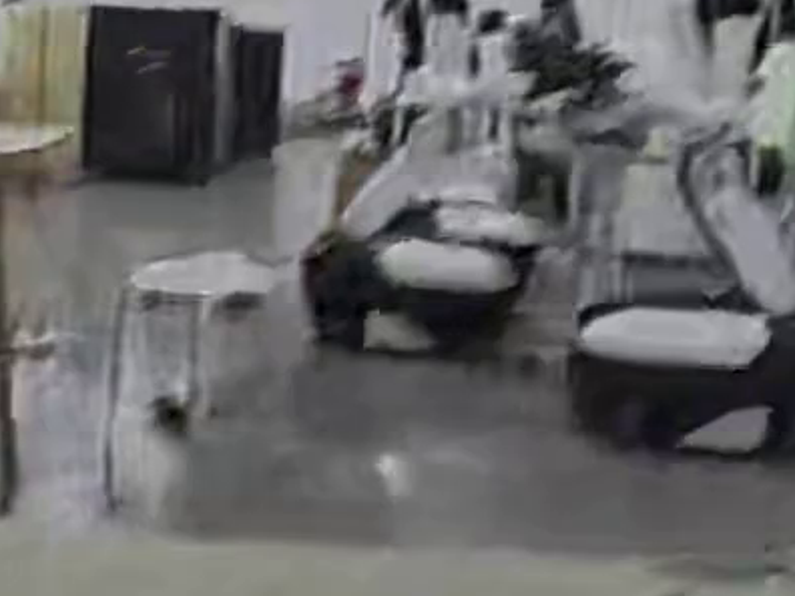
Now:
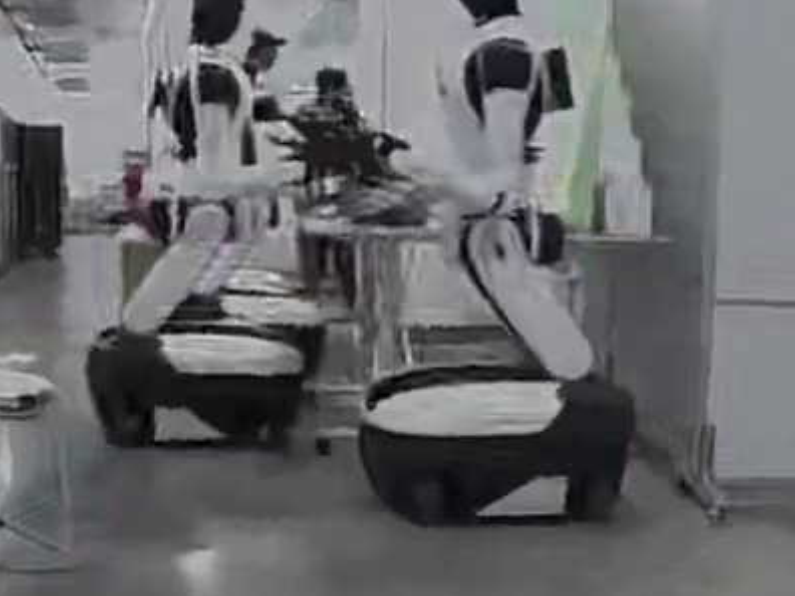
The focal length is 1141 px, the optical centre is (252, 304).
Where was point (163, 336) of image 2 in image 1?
[378, 243]
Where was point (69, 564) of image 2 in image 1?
[276, 460]
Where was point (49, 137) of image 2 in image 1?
[269, 42]
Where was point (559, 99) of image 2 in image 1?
[787, 30]
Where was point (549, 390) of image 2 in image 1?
[757, 323]
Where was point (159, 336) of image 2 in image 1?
[374, 243]
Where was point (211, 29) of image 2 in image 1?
out of view
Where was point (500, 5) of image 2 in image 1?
out of view
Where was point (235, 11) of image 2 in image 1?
out of view
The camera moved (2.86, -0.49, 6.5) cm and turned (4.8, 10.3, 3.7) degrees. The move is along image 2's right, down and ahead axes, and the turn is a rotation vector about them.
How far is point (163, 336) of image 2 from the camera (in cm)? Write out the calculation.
Same point in image 1: (378, 243)
Lens distortion: small
With the camera's turn undone = (378, 243) rotated by (-4.8, -10.3, -3.7) degrees = (171, 338)
Disparity in x = 171 − 163 = 8 px, too small to triangulate
Depth by eye ≈ 365.2 cm
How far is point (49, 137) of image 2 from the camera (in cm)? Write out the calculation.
Same point in image 1: (269, 42)
Lens distortion: small
With the camera's turn undone = (269, 42) rotated by (-4.8, -10.3, -3.7) degrees = (50, 144)
Disparity in y = 144 − 137 = 7 px, too small to triangulate
Depth by eye ≈ 781.6 cm
